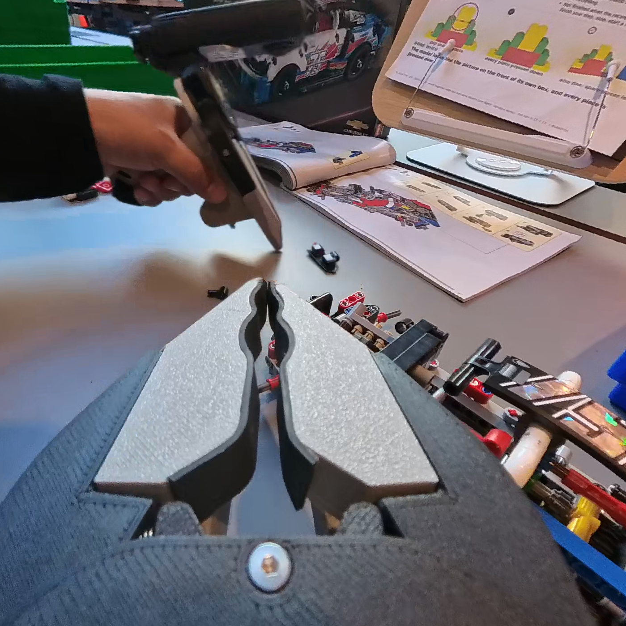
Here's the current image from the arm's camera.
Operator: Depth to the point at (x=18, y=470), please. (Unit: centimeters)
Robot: 15.9 centimeters
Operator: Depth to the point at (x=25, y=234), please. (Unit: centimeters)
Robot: 31.7 centimeters
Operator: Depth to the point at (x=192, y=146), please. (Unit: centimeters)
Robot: 28.0 centimeters
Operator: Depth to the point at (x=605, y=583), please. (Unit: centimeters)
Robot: 12.8 centimeters
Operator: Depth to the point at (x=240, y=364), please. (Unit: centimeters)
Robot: 9.0 centimeters
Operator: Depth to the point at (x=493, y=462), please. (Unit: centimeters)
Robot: 7.3 centimeters
